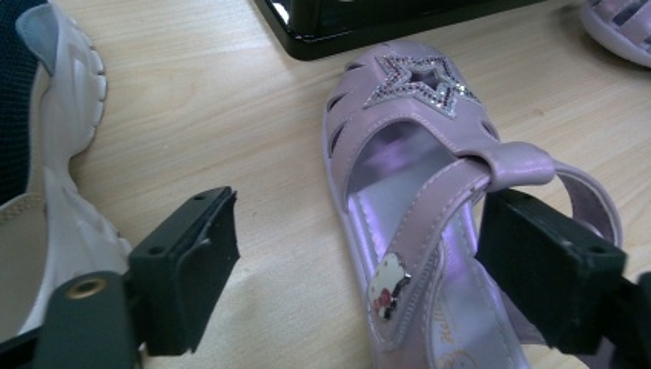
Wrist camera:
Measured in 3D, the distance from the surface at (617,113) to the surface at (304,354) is twenty-three centimetres.
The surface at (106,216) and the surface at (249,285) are seven centimetres apart.
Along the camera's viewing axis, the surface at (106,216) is fourteen centimetres out.
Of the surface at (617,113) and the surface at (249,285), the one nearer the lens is the surface at (249,285).
